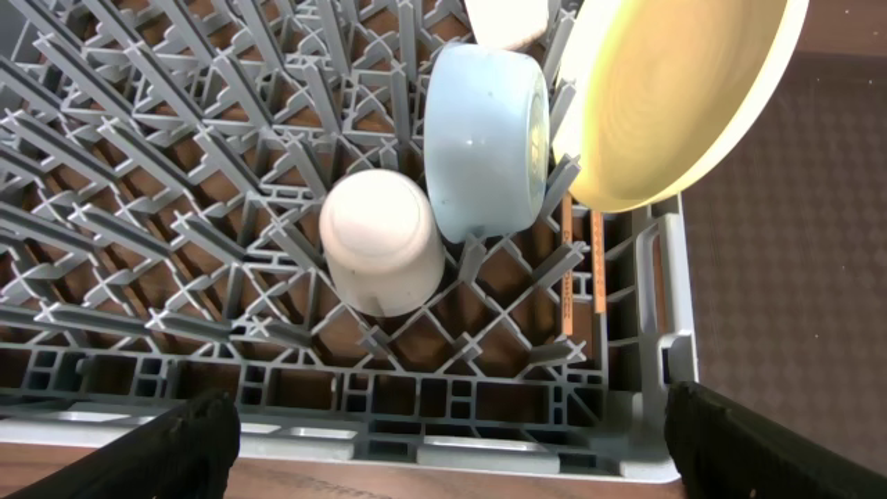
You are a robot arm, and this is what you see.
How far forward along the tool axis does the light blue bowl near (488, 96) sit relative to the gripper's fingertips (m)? approx. 0.163 m
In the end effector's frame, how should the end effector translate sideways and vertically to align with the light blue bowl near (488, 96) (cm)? 2.1 cm right / 4.3 cm up
